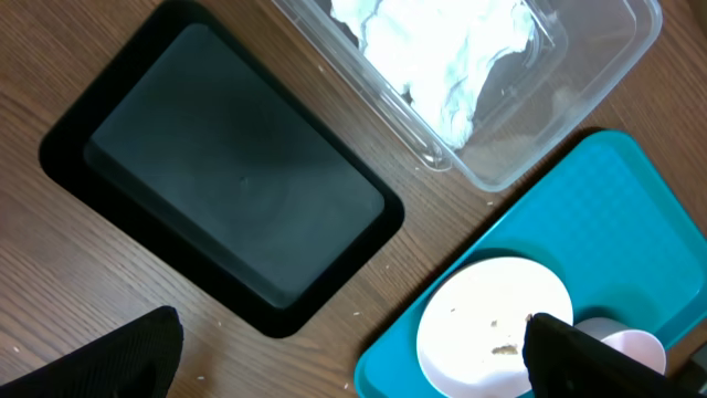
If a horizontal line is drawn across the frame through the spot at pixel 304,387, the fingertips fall above it.
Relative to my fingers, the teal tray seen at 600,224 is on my right.
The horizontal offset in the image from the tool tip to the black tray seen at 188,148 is 15.6 centimetres left.
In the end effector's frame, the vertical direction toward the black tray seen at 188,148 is down.
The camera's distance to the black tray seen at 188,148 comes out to 33.3 centimetres.
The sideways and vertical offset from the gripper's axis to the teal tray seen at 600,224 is 28.5 centimetres right and 13.6 centimetres down.
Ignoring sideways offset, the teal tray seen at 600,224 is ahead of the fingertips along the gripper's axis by 29.0 centimetres.
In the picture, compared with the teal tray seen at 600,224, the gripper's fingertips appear lower.
